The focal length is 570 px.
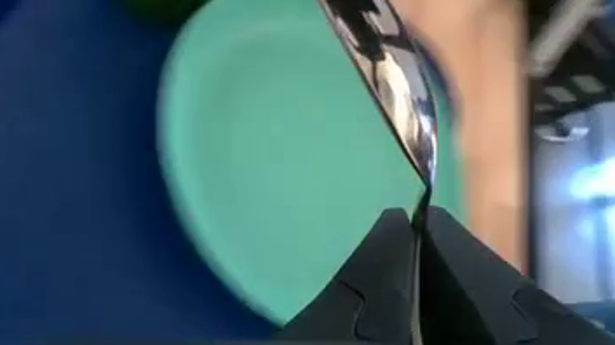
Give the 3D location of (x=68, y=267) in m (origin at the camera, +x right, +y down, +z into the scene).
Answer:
(-0.119, 0.047, 0.299)

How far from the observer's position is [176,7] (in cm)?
34.9

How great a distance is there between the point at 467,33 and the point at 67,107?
1.388 ft

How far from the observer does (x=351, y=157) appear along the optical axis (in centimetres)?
41.3

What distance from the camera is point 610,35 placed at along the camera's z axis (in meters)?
0.789

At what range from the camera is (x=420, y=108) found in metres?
0.094

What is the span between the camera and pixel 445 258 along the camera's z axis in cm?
8.2

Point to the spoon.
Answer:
[358, 7]

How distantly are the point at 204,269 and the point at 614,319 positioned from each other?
0.472 meters

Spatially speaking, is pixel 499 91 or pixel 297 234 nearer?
pixel 297 234

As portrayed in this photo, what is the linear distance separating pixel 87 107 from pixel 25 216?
0.225ft

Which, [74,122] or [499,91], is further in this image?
[499,91]

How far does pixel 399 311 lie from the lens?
6.6 cm

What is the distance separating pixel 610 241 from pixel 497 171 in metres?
2.077

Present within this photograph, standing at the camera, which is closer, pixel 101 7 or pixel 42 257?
pixel 42 257

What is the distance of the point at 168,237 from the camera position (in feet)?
1.092

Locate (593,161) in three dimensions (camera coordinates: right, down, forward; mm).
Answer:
(1295, -50, 2445)

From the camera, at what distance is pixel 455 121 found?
1.664ft
